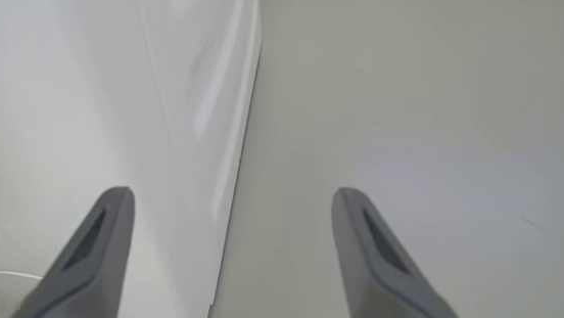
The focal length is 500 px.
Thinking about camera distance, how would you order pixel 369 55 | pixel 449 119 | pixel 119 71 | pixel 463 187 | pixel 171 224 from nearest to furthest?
pixel 119 71 < pixel 171 224 < pixel 463 187 < pixel 449 119 < pixel 369 55

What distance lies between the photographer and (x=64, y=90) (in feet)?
0.582

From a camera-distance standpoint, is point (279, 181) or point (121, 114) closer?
point (121, 114)

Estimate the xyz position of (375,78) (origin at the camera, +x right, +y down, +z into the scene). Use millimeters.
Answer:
(110, -96, 607)

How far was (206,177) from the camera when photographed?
1.201 ft

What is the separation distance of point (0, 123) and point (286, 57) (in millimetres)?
475

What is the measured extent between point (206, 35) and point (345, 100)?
0.904ft

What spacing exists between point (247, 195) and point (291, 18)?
11.96 inches

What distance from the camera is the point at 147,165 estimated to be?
0.766 ft

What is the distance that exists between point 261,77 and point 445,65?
218 mm

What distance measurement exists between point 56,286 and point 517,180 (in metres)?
0.497

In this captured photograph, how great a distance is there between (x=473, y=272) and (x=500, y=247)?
3.6 centimetres

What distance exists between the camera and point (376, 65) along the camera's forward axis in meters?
0.619

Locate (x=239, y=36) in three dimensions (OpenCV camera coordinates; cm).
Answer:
(-3.9, -11.6, 46.7)

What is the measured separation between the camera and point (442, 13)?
2.245 feet

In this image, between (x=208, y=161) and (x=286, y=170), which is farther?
(x=286, y=170)

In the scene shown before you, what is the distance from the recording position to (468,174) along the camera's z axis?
0.508 metres

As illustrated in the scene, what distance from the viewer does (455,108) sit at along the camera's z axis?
56.6 centimetres

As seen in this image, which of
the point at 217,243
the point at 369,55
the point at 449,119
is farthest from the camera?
the point at 369,55

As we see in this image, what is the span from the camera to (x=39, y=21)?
154 mm

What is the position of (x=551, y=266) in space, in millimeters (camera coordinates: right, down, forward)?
(217, 86, 441)

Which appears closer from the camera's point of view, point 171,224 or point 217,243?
point 171,224

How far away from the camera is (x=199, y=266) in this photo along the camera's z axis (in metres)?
0.356
